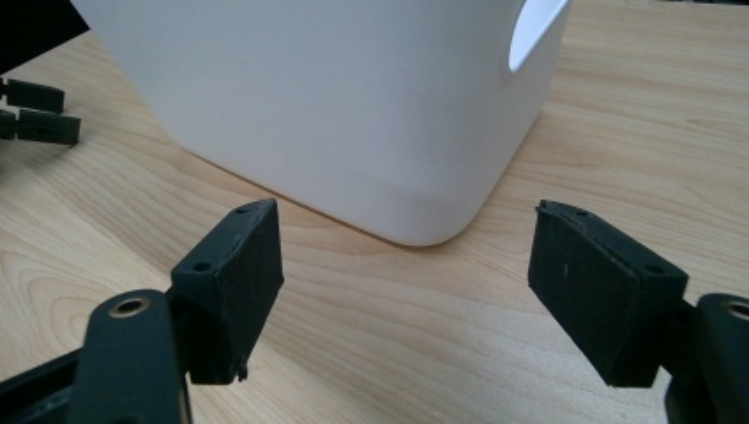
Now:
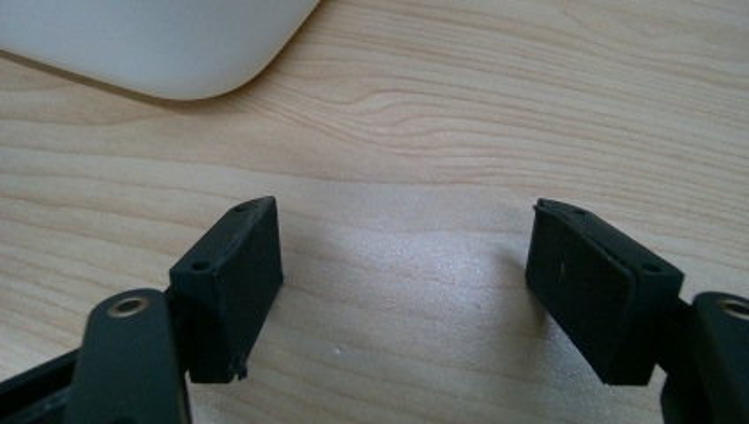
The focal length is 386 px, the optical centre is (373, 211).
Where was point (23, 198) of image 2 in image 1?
[319, 299]
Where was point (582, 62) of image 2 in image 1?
[704, 232]
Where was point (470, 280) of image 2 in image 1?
[617, 396]
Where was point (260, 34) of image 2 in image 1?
[467, 210]
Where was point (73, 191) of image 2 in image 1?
[346, 298]
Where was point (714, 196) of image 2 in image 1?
out of view
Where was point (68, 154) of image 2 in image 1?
[341, 273]
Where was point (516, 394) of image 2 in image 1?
out of view
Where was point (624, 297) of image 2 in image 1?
on the gripper
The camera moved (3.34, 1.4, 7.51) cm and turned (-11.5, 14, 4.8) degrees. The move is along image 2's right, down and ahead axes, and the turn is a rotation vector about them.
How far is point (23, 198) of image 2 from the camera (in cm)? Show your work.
Same point in image 1: (319, 299)
Lens distortion: small
Corrected for the turn = (319, 299) rotated by (11.5, -14, -4.8) degrees = (225, 231)
Parallax in x = 225 - 23 = 202 px
Pixels from centre = 225 - 373 = -148 px
Depth = (focal length * move right - pixels from centre * move ahead) / parallax = (386 * 3.34 - (-148) * 7.51) / 202 = (1289.24 - (-1111.48)) / 202 = 2400.72 / 202 = 11.9 cm
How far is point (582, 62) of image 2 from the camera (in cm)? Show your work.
Same point in image 1: (704, 232)
Lens distortion: small
Corrected for the turn = (704, 232) rotated by (11.5, -14, -4.8) degrees = (567, 136)
Parallax in y = 136 - 62 = 74 px
Pixels from centre = 136 - 211 = -75 px
Depth = (focal length * move down - pixels from centre * move ahead) / parallax = (386 * 1.4 - (-75) * 7.51) / 74 = (540.4 - (-563.25)) / 74 = 1103.65 / 74 = 14.9 cm
